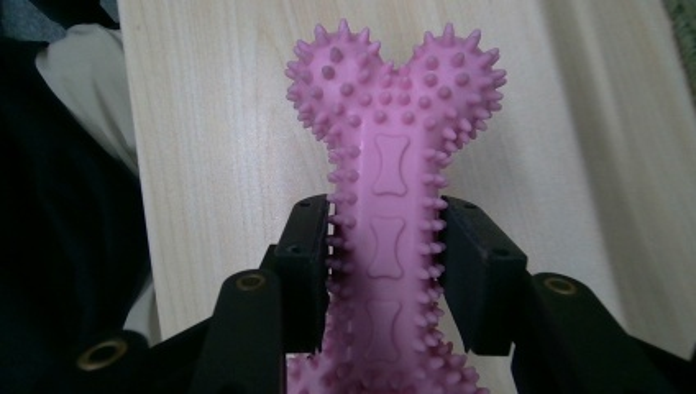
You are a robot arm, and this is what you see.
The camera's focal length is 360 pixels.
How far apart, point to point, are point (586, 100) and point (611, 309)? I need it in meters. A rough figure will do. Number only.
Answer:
0.08
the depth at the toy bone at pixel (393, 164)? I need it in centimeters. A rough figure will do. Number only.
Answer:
7
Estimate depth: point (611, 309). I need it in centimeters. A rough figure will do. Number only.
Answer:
13
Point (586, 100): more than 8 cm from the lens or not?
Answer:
yep
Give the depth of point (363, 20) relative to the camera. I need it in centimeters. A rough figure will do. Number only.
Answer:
16
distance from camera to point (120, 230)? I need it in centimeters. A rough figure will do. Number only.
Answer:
25
